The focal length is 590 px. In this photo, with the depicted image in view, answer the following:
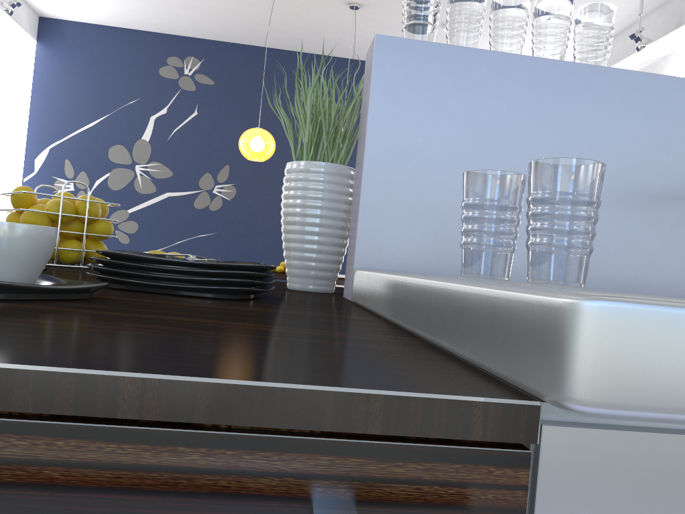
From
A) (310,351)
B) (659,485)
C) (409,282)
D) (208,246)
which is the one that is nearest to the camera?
(659,485)

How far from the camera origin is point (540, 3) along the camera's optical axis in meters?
1.06

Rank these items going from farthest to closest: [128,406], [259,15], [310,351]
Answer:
[259,15] > [310,351] > [128,406]

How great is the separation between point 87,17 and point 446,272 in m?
7.22

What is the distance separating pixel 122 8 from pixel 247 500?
7.28 meters

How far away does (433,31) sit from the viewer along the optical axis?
3.38ft

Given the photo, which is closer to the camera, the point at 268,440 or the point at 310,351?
the point at 268,440

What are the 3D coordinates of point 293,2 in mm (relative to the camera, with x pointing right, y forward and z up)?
(-495, 5967, 2560)

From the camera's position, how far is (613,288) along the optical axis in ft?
3.40

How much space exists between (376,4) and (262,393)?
6.13 metres

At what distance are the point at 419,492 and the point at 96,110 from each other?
764 cm

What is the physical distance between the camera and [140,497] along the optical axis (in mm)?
262

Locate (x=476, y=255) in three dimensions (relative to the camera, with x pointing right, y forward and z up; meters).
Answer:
(0.15, 0.65, 0.00)

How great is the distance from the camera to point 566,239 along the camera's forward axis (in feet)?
1.81

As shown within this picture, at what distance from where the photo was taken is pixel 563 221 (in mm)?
551

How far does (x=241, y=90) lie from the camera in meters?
7.26

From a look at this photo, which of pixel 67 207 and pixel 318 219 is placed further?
pixel 67 207

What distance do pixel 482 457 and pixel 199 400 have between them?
0.44 feet

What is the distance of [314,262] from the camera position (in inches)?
44.1

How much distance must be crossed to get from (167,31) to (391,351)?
7.52 m

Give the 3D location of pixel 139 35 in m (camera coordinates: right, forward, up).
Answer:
(-2.44, 7.13, 2.66)

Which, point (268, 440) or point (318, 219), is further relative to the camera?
point (318, 219)

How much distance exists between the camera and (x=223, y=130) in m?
7.24
